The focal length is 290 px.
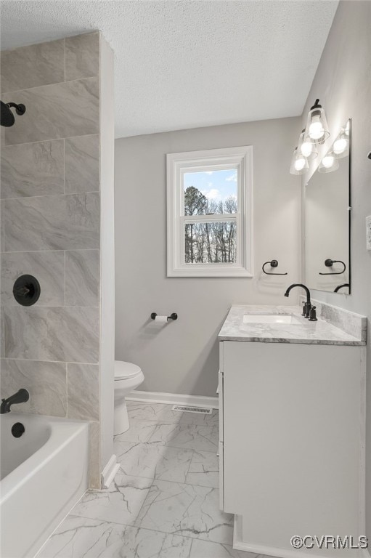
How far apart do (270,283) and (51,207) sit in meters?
1.75

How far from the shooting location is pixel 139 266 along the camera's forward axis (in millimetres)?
2777

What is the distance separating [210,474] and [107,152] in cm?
192

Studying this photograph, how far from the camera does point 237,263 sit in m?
2.60

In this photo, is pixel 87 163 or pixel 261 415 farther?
pixel 87 163

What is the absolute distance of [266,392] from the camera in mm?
1208

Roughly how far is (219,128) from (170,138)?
45 centimetres

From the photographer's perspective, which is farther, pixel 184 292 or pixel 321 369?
pixel 184 292

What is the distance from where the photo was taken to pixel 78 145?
162 centimetres

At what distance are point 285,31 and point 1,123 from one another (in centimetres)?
163

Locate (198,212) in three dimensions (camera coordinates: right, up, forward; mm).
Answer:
(121, 617, 2736)

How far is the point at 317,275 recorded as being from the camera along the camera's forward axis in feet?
6.16

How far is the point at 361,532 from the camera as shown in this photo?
3.78 feet

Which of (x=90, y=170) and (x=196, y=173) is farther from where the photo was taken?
(x=196, y=173)

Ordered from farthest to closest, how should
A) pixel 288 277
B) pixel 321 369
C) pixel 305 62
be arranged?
pixel 288 277, pixel 305 62, pixel 321 369

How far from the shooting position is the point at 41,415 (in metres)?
1.67

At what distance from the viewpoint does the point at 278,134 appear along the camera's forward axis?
2477 millimetres

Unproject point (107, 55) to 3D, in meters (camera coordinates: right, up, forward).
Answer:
(-0.45, 1.29, 1.71)

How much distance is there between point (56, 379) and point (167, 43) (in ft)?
6.65

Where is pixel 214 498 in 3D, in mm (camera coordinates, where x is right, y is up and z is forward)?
(147, -1113, 1493)

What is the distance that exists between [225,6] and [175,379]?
8.51 feet

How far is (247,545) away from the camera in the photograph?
124 cm

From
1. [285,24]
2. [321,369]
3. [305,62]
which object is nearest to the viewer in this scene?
[321,369]
